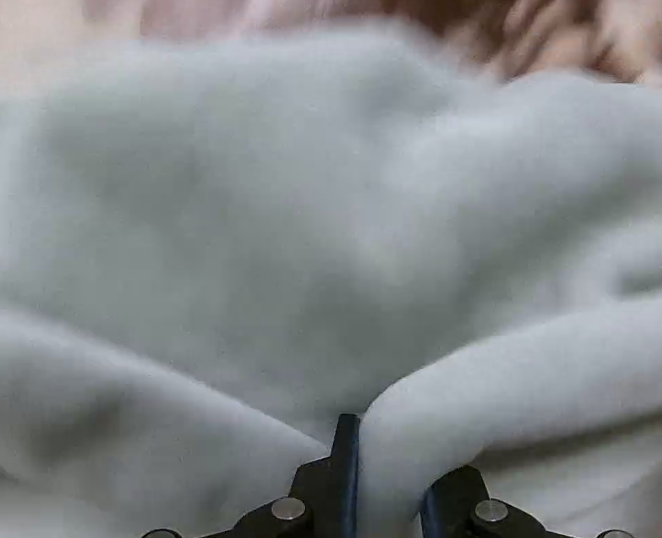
depth at the point at (628, 419):
4 inches
the pale mint fleece pants @ (258, 238) distance from lens:
5 inches
camera depth of the point at (435, 356):
5 inches
the pale mint fleece pants @ (258, 238) distance from the point at (401, 54):
3 inches
range to the point at (211, 295):
5 inches
lens-to-point at (660, 410) distance:
4 inches
the point at (401, 54) depth estimate:
5 inches
